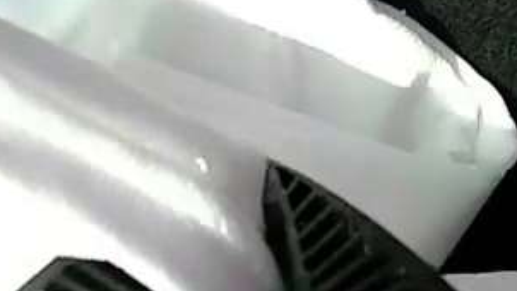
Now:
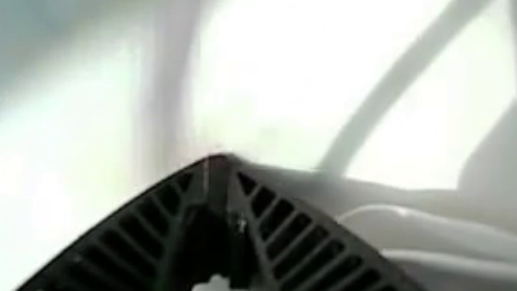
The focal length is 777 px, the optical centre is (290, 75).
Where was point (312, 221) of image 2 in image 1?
moved
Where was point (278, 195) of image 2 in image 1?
moved
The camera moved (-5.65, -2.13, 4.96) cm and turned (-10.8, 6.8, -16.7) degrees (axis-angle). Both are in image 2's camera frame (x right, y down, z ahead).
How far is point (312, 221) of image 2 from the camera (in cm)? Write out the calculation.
Same point in image 1: it moved, so can't triangulate
Estimated depth: about 12.2 cm
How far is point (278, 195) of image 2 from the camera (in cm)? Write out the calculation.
Same point in image 1: it moved, so can't triangulate
Estimated depth: about 12.9 cm
